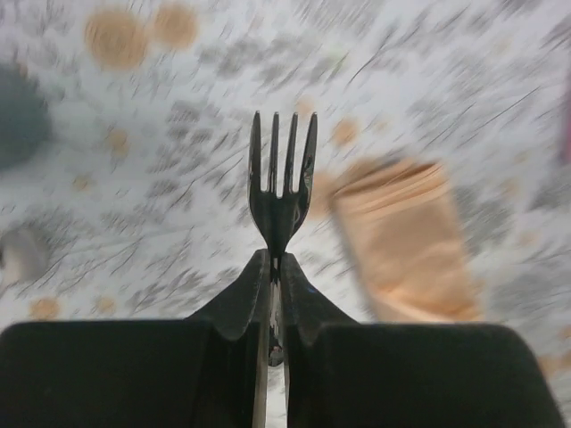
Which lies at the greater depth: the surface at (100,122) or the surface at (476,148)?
the surface at (476,148)

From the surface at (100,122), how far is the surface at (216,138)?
3.2 in

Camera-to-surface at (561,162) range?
12.3 in

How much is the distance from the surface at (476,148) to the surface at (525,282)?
6.0 in

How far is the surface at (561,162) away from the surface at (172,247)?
13.7 in

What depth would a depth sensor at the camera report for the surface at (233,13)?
9.4 in

